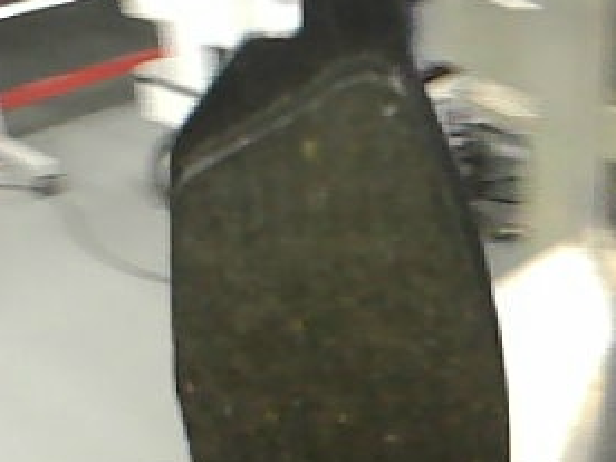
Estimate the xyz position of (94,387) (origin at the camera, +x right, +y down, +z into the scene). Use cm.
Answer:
(-39.7, 29.3, 206.3)

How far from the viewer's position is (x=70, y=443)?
1.92 metres

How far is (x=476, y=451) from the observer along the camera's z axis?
0.11 meters

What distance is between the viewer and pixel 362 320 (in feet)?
0.37

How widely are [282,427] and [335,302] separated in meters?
0.01

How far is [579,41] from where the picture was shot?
0.75 m

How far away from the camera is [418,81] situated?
111mm

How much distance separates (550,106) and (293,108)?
696 mm

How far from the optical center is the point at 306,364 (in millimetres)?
114

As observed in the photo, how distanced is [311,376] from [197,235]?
0.062ft

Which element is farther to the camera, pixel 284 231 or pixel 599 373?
pixel 599 373

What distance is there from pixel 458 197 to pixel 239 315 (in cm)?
2.6

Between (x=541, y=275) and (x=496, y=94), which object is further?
(x=496, y=94)

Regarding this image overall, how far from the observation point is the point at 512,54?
33.22 inches

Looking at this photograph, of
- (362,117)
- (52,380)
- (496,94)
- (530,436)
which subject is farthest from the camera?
(52,380)

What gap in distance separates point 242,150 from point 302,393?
0.03 m

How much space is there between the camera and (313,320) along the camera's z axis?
11.4 centimetres

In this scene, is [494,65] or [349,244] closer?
[349,244]

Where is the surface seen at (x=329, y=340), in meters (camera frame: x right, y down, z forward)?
(0.002, 0.011, 0.114)

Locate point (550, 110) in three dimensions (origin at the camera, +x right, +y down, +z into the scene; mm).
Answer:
(172, -86, 783)

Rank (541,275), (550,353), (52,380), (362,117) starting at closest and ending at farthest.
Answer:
(362,117)
(550,353)
(541,275)
(52,380)

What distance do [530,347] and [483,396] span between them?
0.46m

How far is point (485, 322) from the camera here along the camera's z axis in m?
0.11
